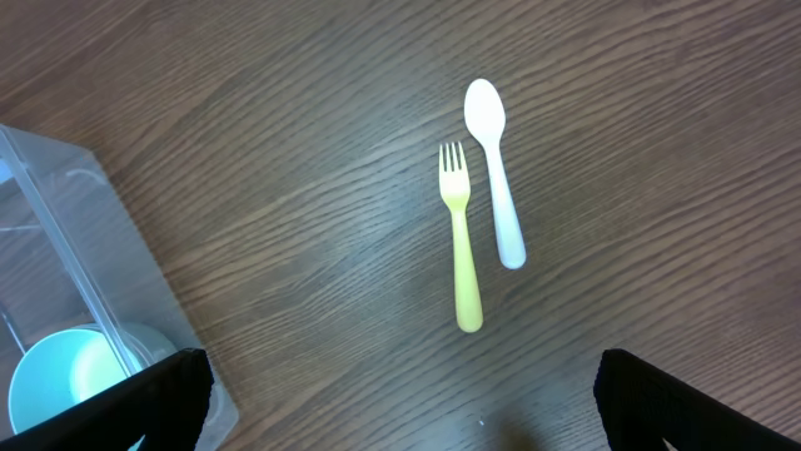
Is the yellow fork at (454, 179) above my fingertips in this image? yes
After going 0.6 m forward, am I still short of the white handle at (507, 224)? no
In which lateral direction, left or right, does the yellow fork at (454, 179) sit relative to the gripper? right
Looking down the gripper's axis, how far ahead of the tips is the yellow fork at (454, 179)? 25.9 cm
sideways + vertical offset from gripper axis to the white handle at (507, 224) right by 9.1 cm / down by 7.2 cm
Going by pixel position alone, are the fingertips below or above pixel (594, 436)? above
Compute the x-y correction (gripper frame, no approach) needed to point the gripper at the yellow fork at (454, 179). right by 4.8 cm / down by 3.9 cm
